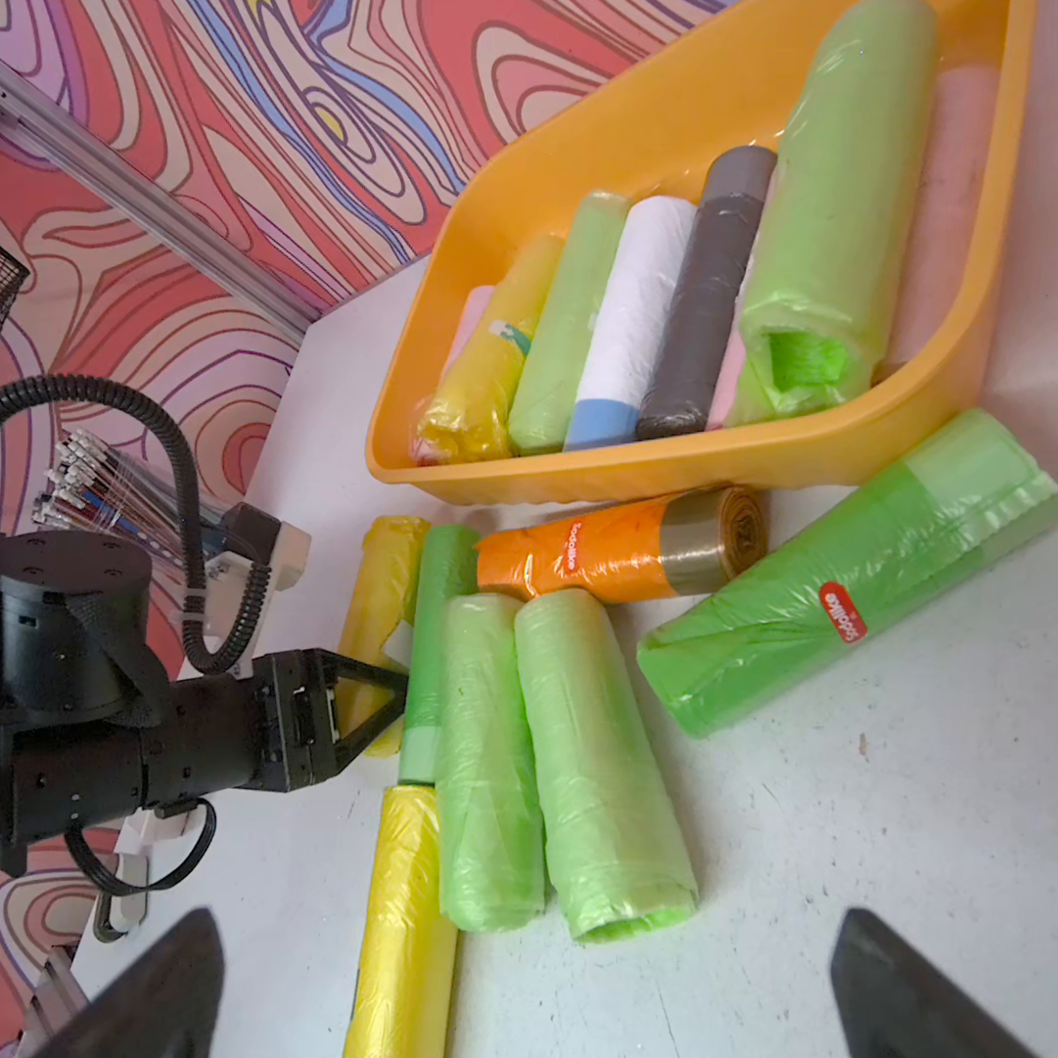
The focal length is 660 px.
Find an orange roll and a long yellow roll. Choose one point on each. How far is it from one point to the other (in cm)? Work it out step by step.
Orange roll: at (594, 561), depth ~ 31.8 cm
Long yellow roll: at (401, 952), depth ~ 31.4 cm
Gap across the image ~ 19.7 cm
Depth gap = 31.8 - 31.4 = 0.4 cm
Distance = sqrt(gap across the image**2 + depth gap**2) = sqrt(19.7**2 + 0.4**2) = 19.7 cm
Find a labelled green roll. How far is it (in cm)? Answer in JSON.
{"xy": [849, 575], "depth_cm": 23.5}
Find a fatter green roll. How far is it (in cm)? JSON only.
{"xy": [486, 759], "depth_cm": 30.7}
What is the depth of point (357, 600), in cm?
43.8
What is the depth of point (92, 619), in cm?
25.9
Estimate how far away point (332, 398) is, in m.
0.70
